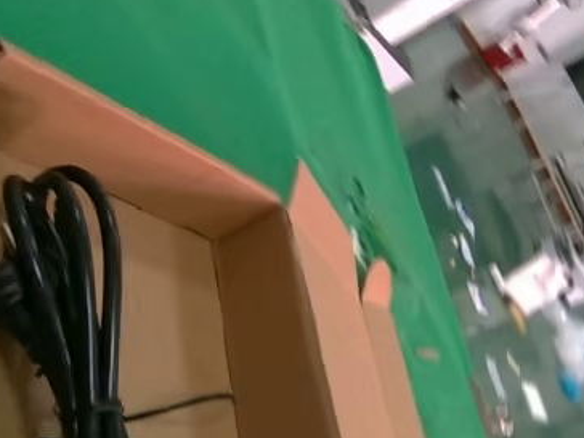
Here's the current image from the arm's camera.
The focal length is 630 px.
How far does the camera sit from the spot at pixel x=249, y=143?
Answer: 0.46 meters.
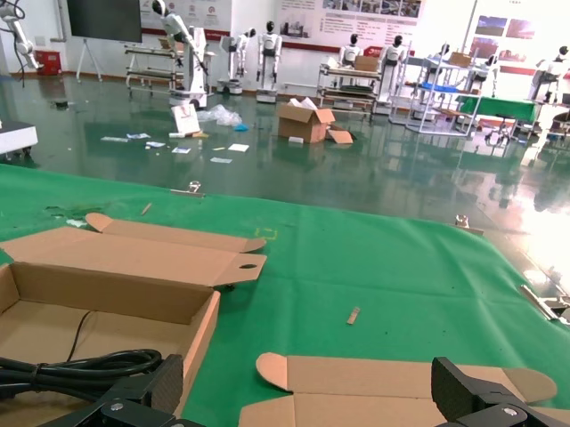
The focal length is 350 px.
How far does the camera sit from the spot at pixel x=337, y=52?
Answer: 5.51 meters.
